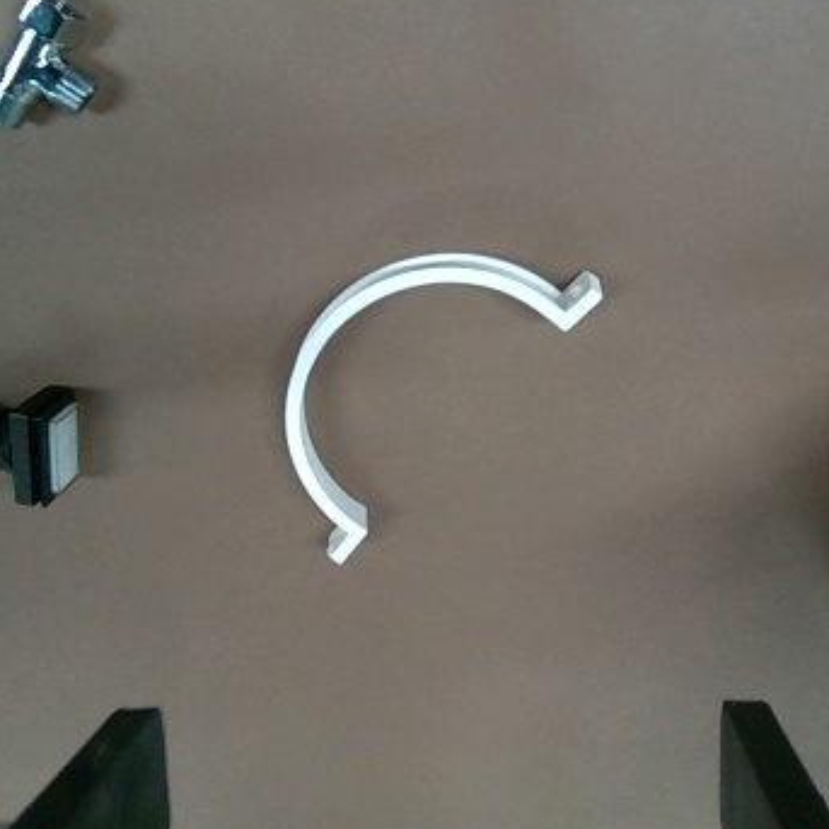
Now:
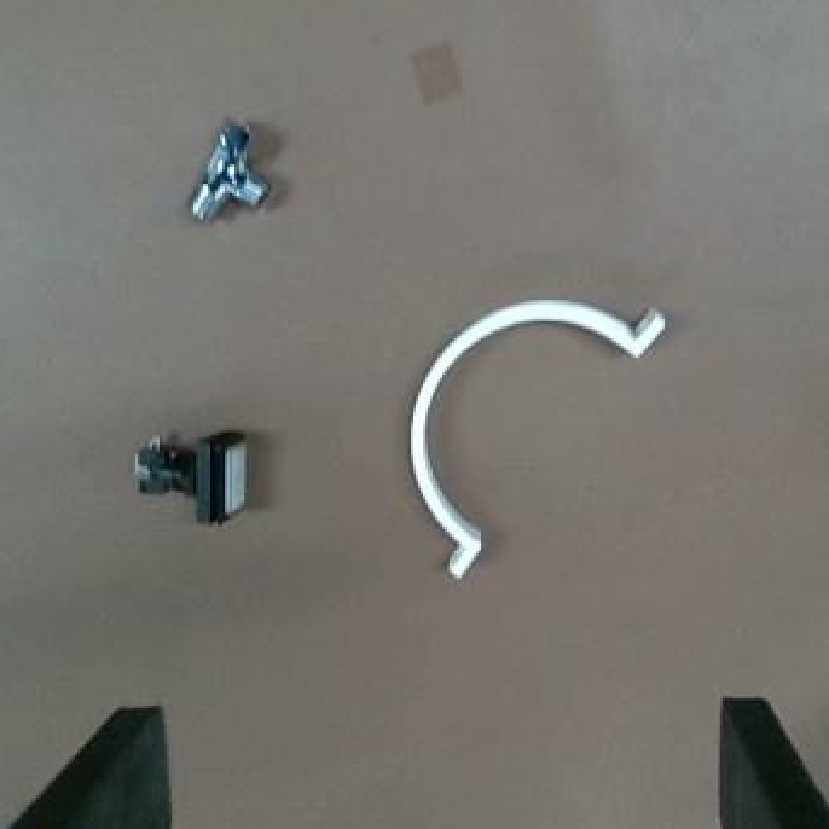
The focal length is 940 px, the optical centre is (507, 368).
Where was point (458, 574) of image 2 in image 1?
[338, 559]
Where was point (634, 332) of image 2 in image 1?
[564, 301]
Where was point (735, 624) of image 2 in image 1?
[644, 607]
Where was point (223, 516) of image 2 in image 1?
[49, 496]
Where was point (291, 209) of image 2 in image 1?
[126, 114]
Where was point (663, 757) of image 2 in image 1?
[554, 732]
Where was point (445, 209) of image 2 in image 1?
[336, 129]
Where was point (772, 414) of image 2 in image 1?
[711, 393]
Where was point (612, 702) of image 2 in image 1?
[504, 681]
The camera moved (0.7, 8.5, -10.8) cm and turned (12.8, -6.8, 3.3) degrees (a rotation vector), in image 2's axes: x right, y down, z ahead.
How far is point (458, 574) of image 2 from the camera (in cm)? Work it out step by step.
Same point in image 1: (338, 559)
Lens distortion: small
Corrected for the turn = (338, 559) rotated by (-12.8, 6.8, -3.3) degrees = (462, 795)
Shift in y = 795 - 574 = 221 px
Pixels from centre = 795 - 368 = 427 px
Depth = (focal length * move down - pixels from centre * move ahead) / shift = (940 * 8.5 - 427 * (-10.8)) / 221 = (7990 - (-4611.6)) / 221 = 12601.6 / 221 = 57.0 cm
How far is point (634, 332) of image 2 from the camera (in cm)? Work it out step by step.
Same point in image 1: (564, 301)
Lens distortion: small
Corrected for the turn = (564, 301) rotated by (-12.8, 6.8, -3.3) degrees = (681, 506)
Shift in y = 506 - 332 = 174 px
Pixels from centre = 506 - 368 = 138 px
Depth = (focal length * move down - pixels from centre * move ahead) / shift = (940 * 8.5 - 138 * (-10.8)) / 174 = (7990 - (-1490.4)) / 174 = 9480.4 / 174 = 54.5 cm
